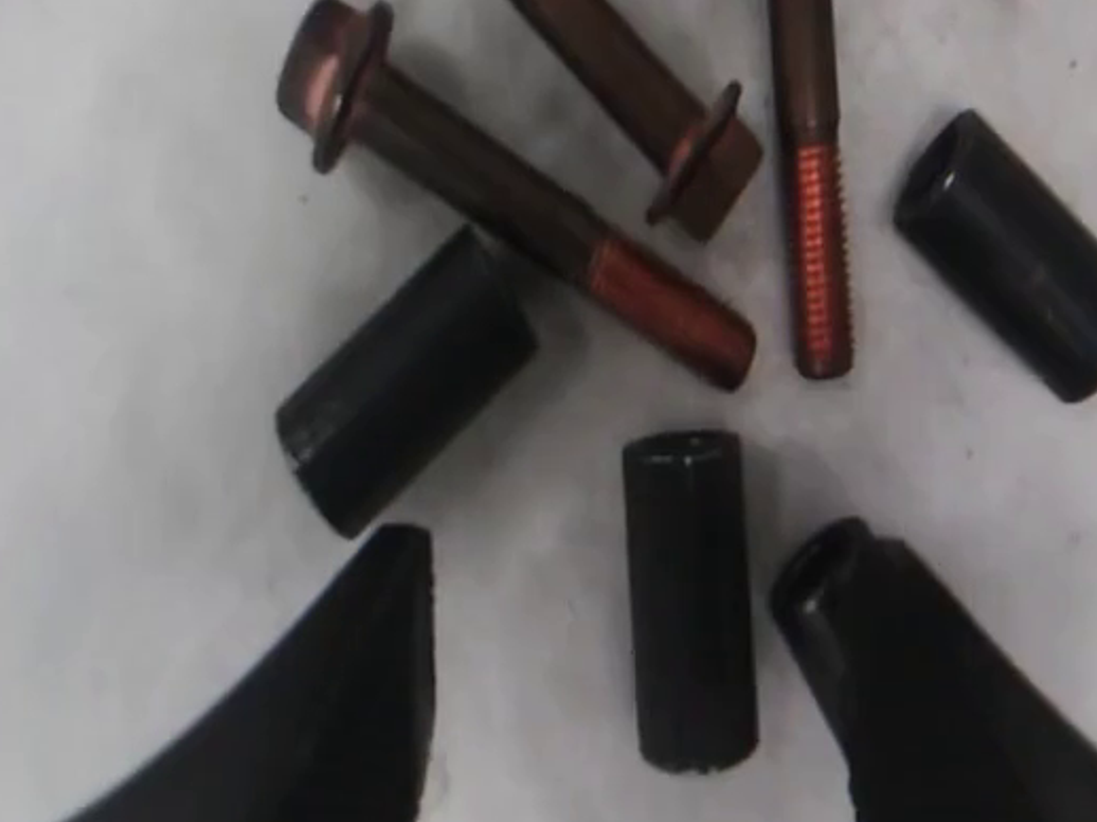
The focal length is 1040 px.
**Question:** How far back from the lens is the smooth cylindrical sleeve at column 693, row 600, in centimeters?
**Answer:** About 13.3 cm

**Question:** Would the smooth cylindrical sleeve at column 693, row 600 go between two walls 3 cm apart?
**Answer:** Yes

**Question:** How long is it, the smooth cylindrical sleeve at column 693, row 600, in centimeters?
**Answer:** About 4.3 cm

